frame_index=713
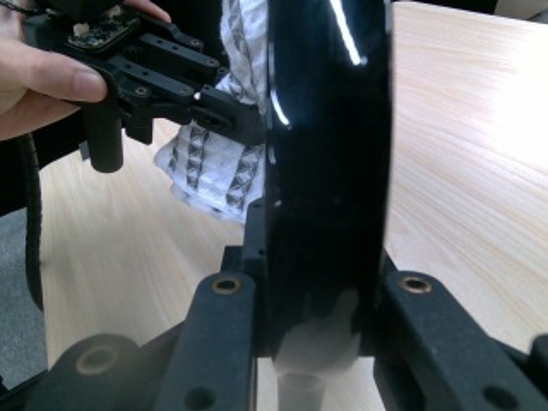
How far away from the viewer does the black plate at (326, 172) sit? About 5.8 cm
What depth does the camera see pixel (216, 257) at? About 29.3 cm
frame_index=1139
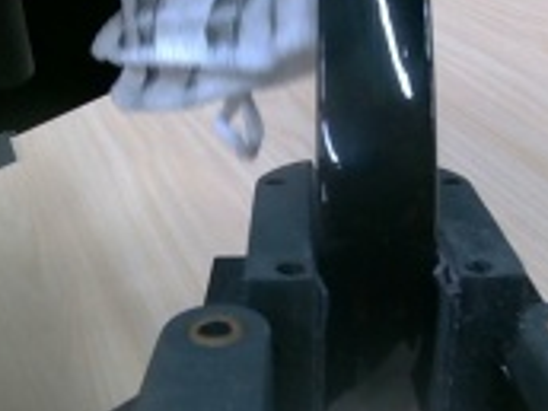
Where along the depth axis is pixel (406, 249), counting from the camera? About 8.1 cm
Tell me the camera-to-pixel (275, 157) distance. About 42.0 cm
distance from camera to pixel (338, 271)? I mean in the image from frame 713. About 6.5 cm
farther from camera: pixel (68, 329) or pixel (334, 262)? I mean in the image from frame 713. Pixel (68, 329)
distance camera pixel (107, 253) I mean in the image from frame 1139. About 39.0 cm
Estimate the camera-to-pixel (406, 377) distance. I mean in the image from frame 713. About 7.3 cm
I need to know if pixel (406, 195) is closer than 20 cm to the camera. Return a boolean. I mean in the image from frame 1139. True
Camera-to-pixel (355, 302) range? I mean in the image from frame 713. About 6.8 cm
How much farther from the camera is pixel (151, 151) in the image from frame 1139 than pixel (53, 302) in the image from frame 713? 16.1 cm
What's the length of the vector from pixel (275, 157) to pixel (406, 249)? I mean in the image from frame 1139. About 34.0 cm
